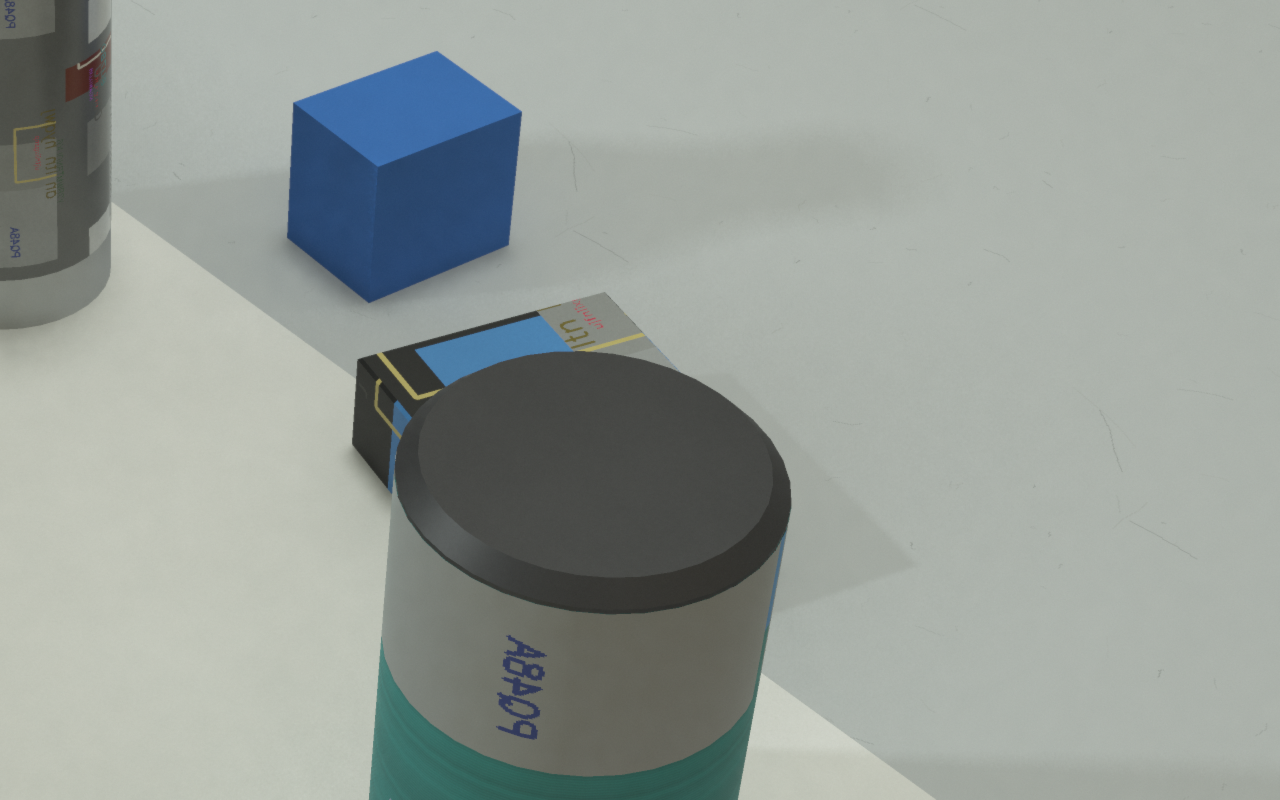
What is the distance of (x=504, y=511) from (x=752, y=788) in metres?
0.13

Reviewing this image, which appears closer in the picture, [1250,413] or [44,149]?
[44,149]

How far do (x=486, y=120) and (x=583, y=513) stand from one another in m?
0.25

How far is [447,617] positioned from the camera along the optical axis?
54.1 centimetres

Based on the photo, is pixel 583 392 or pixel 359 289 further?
pixel 359 289

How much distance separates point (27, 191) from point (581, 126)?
185 mm

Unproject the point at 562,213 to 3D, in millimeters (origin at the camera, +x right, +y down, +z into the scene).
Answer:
(-21, -51, 814)

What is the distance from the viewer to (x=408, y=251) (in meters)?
0.77

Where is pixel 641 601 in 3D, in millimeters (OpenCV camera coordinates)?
(0, 36, 529)

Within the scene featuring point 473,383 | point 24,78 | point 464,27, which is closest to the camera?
point 473,383

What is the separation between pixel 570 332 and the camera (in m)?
0.72

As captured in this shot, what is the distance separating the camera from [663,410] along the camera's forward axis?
1.862 ft

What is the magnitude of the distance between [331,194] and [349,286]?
2.5cm

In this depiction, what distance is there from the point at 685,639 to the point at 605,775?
34 mm

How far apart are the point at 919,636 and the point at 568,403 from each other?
6.25 inches

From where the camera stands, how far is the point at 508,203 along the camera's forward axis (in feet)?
2.59

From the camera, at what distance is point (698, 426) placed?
56.5cm

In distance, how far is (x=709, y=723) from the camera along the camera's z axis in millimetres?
558

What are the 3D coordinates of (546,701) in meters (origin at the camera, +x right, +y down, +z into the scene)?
(-0.017, 0.054, 0.541)

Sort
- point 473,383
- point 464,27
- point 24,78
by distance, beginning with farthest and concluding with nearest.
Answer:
point 464,27 → point 24,78 → point 473,383

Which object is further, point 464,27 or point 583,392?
point 464,27

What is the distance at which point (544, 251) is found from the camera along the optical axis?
2.620 ft

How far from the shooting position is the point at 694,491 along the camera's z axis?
21.63 inches
